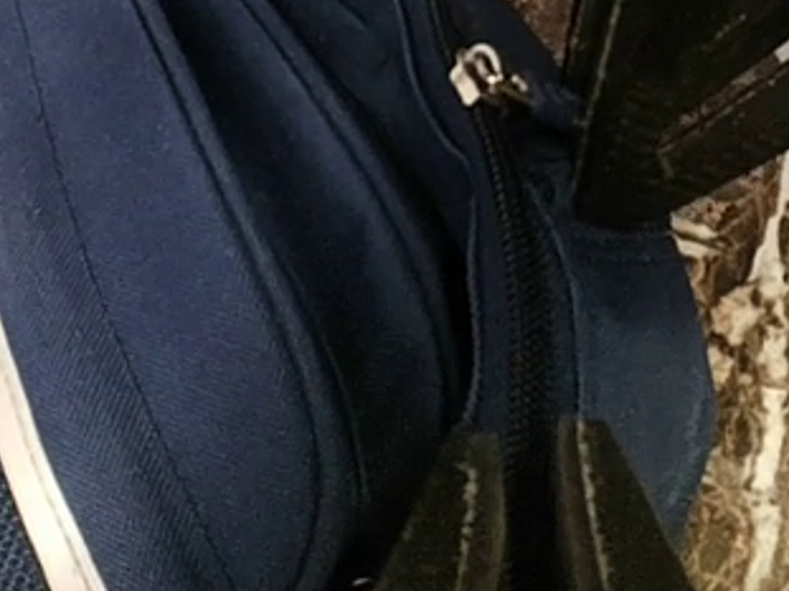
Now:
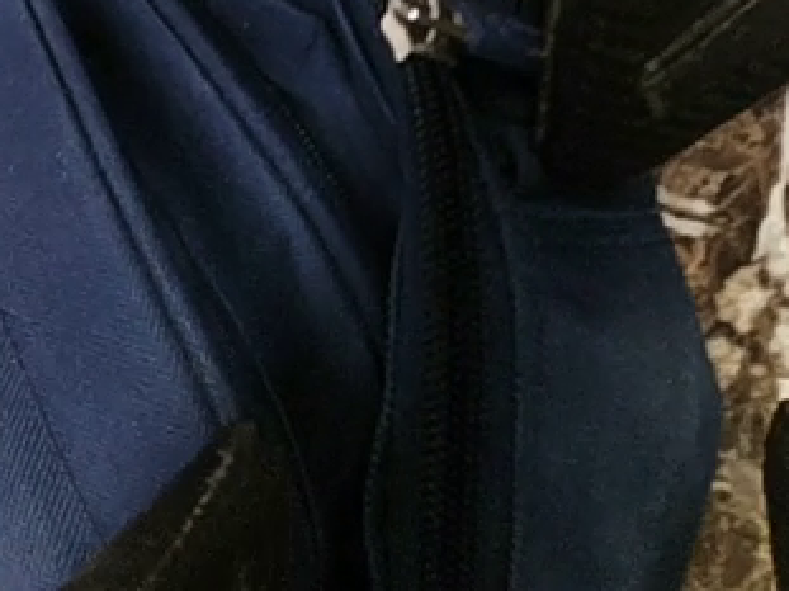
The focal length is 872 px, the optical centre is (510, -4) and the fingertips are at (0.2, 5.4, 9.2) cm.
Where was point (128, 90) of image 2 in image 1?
[215, 77]
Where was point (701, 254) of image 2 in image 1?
[701, 273]
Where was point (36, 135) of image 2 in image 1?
[135, 109]
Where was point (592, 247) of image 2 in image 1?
[619, 262]
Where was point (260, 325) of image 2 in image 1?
[313, 291]
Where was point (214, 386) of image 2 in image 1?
[295, 335]
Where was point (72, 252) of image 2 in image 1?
[166, 212]
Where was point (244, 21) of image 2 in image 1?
[321, 34]
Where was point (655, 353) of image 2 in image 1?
[670, 357]
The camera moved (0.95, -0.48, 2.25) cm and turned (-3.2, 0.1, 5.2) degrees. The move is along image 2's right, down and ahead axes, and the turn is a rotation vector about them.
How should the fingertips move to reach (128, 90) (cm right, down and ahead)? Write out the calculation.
Same point in image 1: (215, 77)
Lens distortion: too large to triangulate
Estimated depth: about 14.2 cm
Right of the camera: about -6.7 cm
Down from the camera: about 1.6 cm
Offset = (right, down, depth) - fingertips = (-6.7, 1.6, 14.2) - (0.2, 5.4, 9.2) = (-6.9, -3.8, 5.0) cm
Between the fingers? no
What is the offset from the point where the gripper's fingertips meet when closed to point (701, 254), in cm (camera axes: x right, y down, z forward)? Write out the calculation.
Same point in image 1: (701, 273)
Lens distortion: significant, but it mostly cancels in the depth
Corrected for the turn = (701, 273) rotated by (3.2, -0.1, -5.2) degrees = (718, 202)
Parallax in y = 202 - 254 = -52 px
Pixels from centre = 202 - (-4) = 206 px
Depth = (focal length * move down - pixels from centre * move ahead) / parallax = (872 * (-0.48) - 206 * 2.25) / (-52) = (-418.56 - 463.5) / (-52) = -882.06 / (-52) = 17.0 cm
Right of the camera: about 3.9 cm
Down from the camera: about 5.3 cm
Offset = (right, down, depth) - fingertips = (3.9, 5.3, 17.0) - (0.2, 5.4, 9.2) = (3.7, -0.1, 7.8) cm
Between the fingers? no
